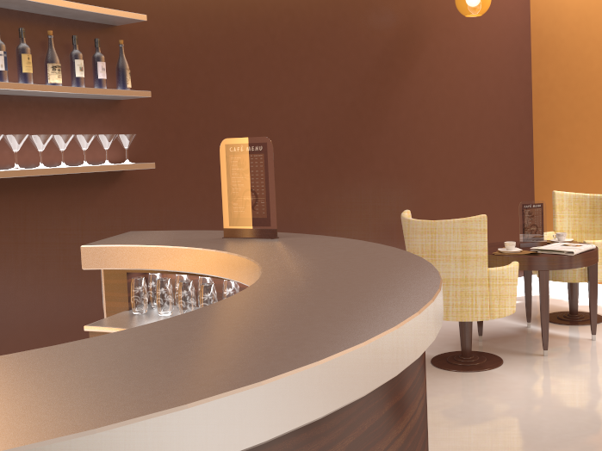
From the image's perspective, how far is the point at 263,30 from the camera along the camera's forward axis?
559 cm

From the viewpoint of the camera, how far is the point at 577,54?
6866 mm

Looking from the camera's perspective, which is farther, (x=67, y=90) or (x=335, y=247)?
(x=67, y=90)

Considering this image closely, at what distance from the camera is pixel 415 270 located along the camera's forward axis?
2171mm

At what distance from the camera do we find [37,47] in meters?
4.21

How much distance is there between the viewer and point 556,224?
20.7 ft

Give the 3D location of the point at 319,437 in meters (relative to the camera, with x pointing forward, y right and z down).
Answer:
(1.39, 0.03, 0.38)

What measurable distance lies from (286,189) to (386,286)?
3884 mm

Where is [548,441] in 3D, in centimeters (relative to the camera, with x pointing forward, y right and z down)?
(366, 120, 105)

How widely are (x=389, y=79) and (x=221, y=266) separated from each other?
4.02 m

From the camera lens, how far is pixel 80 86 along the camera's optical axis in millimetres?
4259

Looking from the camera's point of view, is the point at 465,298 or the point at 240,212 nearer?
the point at 240,212

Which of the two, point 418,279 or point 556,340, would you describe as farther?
point 556,340

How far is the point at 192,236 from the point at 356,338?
199cm

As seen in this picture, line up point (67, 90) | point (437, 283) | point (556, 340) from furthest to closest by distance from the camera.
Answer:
point (556, 340)
point (67, 90)
point (437, 283)

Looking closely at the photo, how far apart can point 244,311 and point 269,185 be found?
4.61ft

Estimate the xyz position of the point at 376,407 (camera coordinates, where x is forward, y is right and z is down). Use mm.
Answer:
(1565, 155, 371)

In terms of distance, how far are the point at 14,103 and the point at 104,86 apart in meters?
0.52

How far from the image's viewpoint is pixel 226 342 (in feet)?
4.84

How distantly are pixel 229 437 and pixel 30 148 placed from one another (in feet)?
11.1

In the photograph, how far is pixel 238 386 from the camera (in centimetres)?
120

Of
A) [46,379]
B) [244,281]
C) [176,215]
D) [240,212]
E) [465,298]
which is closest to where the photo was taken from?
[46,379]

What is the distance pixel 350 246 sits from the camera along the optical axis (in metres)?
2.76
